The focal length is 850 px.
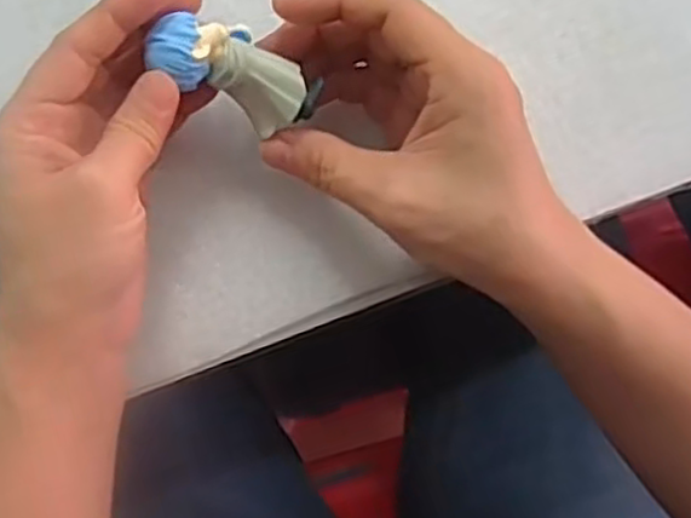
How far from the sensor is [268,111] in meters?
0.295

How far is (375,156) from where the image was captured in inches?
11.47

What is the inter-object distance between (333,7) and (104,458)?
17.3 centimetres

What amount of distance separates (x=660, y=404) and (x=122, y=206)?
19.6 cm

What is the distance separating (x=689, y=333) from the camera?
12.42 inches

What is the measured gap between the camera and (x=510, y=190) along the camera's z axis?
0.284m

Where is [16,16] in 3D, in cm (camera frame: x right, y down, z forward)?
(-13.3, -9.8, 32.1)

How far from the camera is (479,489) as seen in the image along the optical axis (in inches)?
21.95

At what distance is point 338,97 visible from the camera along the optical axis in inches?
13.14

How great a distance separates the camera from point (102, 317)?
267mm

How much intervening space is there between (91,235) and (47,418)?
0.202ft

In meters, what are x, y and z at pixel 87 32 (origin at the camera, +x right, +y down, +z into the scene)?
(-0.085, -0.074, 0.264)

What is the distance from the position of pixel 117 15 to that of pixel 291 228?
104 mm

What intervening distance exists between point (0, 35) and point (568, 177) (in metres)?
0.233

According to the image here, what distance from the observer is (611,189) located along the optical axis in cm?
34.7

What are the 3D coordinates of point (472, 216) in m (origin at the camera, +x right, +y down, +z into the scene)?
(0.039, -0.015, 0.282)

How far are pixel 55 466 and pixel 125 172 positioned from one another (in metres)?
0.098

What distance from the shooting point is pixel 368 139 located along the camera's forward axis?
13.44 inches
